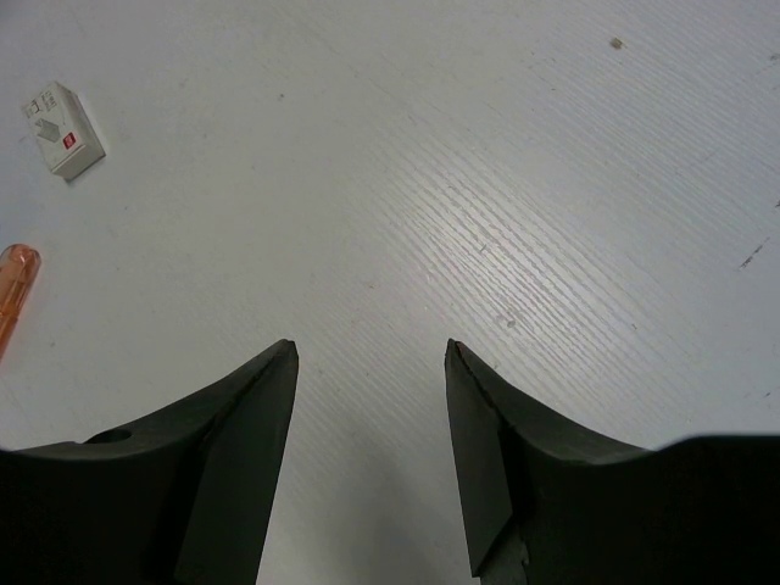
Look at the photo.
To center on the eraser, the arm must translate left.
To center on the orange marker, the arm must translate left.
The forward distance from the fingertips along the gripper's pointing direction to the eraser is 185 mm.
